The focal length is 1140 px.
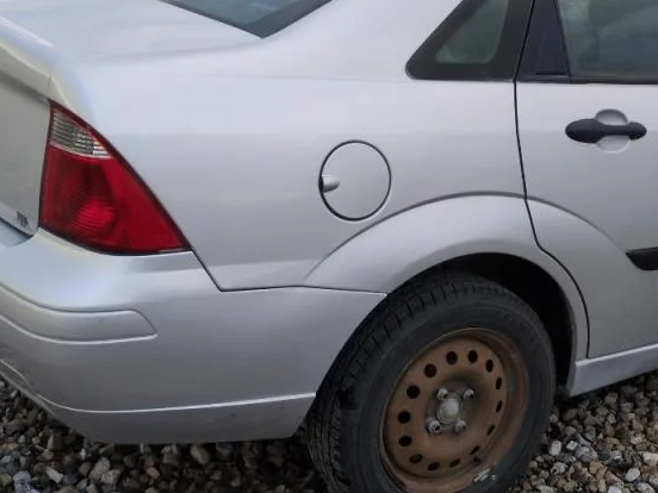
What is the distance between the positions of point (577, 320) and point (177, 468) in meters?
1.20

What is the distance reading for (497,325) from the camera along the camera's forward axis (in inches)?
112

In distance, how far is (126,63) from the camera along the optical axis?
99.4 inches

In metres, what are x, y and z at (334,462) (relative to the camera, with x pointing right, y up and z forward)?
(0.02, -0.52, 2.78)

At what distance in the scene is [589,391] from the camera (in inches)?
129

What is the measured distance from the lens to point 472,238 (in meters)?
2.71

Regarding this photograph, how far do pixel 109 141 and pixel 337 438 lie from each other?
0.89m

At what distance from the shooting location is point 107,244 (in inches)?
97.3

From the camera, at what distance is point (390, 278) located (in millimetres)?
2629

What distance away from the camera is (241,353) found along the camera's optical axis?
8.39 feet

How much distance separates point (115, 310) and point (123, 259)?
0.35ft

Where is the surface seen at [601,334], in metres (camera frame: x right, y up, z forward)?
(0.76, -0.24, 3.10)

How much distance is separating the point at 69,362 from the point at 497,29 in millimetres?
1285

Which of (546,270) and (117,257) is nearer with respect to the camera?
(117,257)

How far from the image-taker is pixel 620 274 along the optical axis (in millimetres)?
3026

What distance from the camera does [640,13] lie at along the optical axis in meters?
3.07

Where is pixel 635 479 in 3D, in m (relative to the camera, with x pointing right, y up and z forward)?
(0.90, -0.69, 3.27)

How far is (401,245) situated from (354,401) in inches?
15.6

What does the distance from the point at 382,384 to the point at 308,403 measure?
0.59ft
